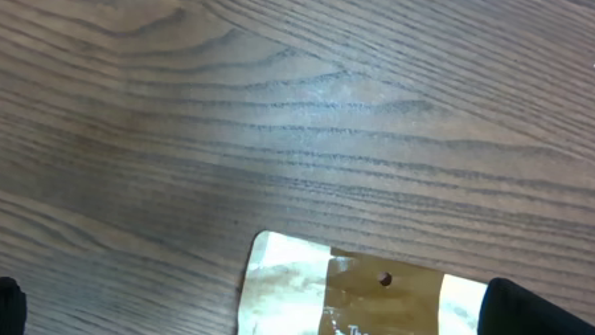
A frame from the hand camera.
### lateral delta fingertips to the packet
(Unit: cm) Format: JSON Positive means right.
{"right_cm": 5.0}

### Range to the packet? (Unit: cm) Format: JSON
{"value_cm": 24.6}

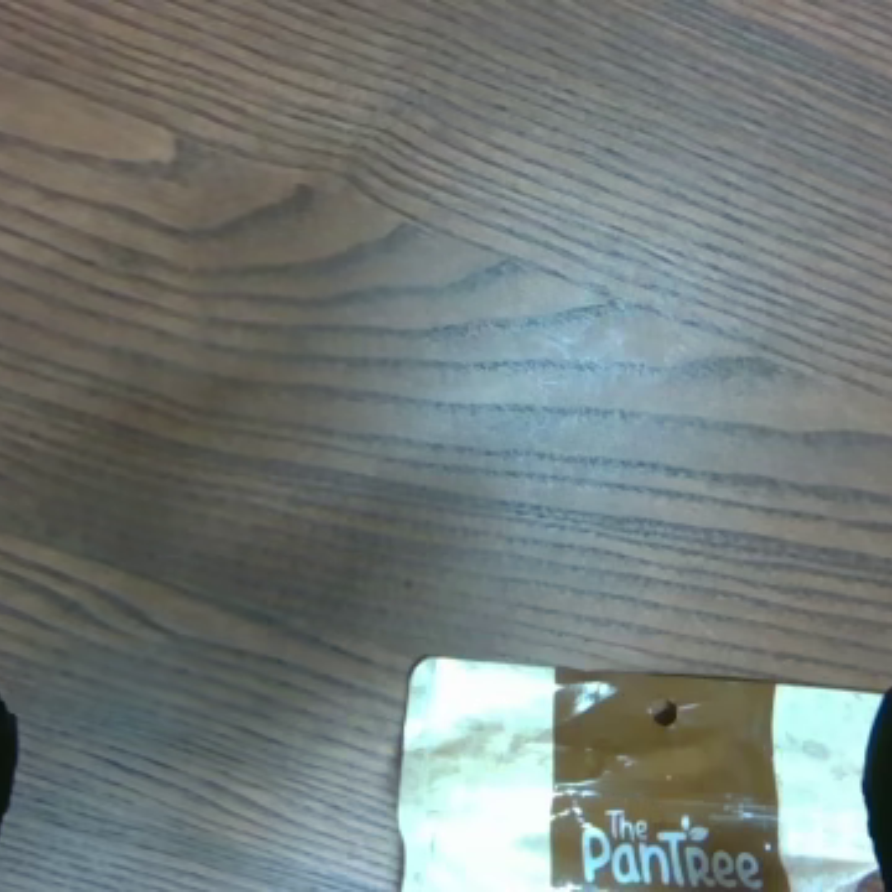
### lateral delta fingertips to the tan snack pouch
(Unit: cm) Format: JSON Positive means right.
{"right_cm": 5.4}

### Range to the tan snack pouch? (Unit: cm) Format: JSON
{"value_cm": 25.3}

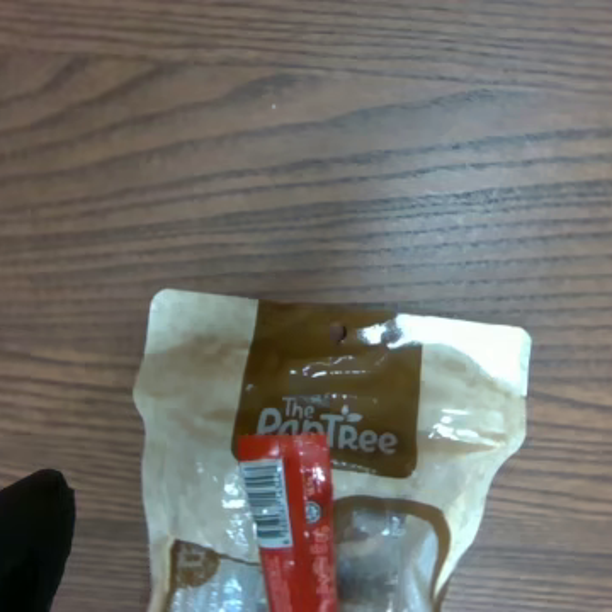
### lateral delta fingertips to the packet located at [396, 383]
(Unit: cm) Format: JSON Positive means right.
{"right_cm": 1.6}

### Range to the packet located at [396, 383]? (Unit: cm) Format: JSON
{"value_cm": 22.1}

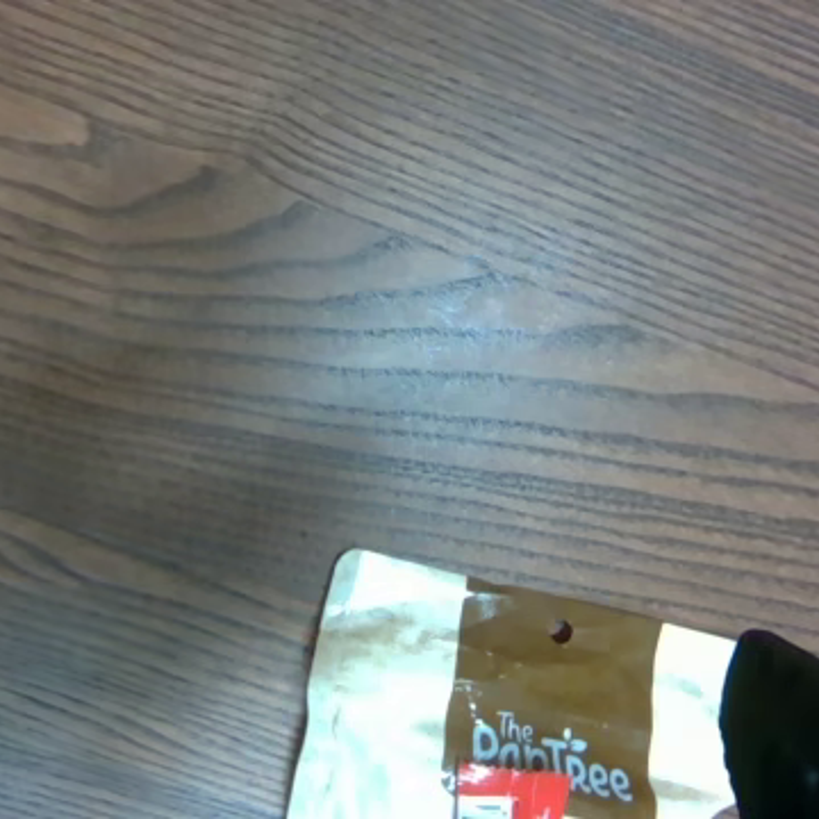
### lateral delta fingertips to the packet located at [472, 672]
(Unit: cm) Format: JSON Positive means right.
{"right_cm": 5.0}

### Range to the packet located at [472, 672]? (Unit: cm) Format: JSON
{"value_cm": 24.6}

